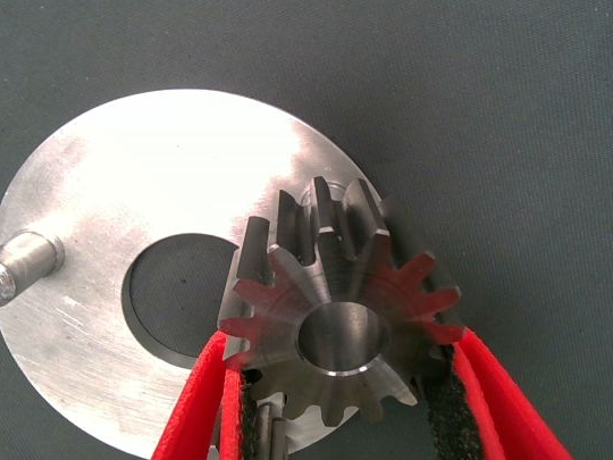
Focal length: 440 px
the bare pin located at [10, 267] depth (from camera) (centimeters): 11.7
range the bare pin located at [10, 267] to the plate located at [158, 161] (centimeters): 5.0
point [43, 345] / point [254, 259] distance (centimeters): 11.8
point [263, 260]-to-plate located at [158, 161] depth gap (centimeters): 5.5
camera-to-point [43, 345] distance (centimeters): 15.1
